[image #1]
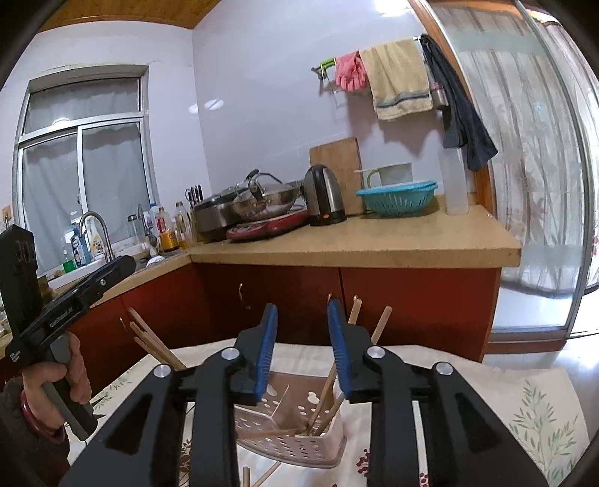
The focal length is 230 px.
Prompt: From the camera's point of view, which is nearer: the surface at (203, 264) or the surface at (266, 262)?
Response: The surface at (266, 262).

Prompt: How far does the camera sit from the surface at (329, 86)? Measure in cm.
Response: Depth: 88.5 centimetres.

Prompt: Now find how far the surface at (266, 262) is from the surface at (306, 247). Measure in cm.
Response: I get 12.9 centimetres.

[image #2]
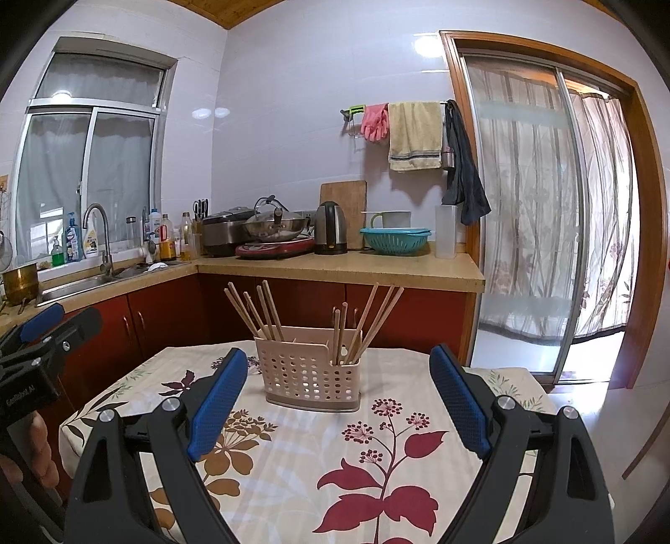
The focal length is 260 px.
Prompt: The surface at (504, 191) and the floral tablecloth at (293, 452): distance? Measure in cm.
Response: The distance is about 149.3 centimetres.

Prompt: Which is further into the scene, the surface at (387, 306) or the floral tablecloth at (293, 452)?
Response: The surface at (387, 306) is farther.

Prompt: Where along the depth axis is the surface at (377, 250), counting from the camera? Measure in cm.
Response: Roughly 104.9 centimetres from the viewpoint.

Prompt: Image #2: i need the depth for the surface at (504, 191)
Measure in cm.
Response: Close to 114.1 centimetres.

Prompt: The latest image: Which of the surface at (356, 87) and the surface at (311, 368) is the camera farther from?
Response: I'd go with the surface at (356, 87).

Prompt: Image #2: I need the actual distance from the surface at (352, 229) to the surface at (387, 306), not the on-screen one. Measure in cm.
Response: It's about 86.0 centimetres.

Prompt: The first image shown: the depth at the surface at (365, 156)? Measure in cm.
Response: It's about 92.8 centimetres away.

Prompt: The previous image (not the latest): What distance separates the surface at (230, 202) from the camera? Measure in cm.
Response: Maybe 105.3 centimetres.

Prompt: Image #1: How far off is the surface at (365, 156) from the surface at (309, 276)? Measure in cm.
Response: Best guess: 65.0 centimetres.

